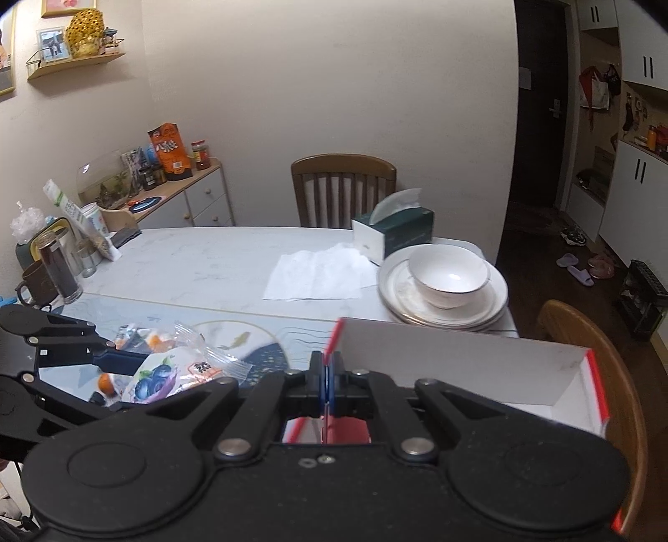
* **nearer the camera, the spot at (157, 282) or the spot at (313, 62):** The spot at (157, 282)
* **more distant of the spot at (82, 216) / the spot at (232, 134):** The spot at (232, 134)
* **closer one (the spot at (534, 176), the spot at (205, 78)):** The spot at (205, 78)
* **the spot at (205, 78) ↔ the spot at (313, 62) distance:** 49 cm
